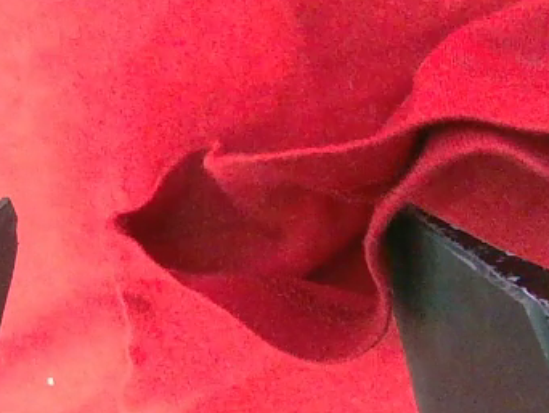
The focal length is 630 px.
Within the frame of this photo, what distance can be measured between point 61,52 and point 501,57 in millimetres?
134

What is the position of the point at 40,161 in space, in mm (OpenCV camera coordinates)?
(-82, -16, 212)

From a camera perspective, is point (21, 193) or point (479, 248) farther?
point (21, 193)

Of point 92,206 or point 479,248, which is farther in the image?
point 92,206

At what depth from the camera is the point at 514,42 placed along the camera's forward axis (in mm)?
146

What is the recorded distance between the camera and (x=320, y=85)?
6.64 inches

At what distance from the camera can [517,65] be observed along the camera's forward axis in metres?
0.145

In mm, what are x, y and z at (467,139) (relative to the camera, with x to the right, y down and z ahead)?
(43, -15, 144)

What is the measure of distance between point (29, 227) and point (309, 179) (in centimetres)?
11.3

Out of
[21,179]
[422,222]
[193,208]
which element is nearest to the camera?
[422,222]

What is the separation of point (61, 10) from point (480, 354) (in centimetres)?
16.2

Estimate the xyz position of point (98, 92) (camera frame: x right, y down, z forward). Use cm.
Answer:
(-5.7, -3.7, 19.7)

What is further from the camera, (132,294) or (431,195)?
(132,294)

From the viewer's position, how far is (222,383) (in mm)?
190

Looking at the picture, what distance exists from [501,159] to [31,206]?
0.508 feet

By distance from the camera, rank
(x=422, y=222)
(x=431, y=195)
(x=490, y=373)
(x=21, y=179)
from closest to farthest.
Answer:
(x=490, y=373)
(x=422, y=222)
(x=431, y=195)
(x=21, y=179)

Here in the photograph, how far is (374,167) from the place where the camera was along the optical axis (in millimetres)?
158

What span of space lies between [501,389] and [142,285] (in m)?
0.123

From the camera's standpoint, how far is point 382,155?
0.154m

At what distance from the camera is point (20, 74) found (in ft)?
0.683

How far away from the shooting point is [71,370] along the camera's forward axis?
0.224 metres

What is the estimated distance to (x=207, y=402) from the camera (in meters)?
0.193

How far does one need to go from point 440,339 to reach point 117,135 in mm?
120
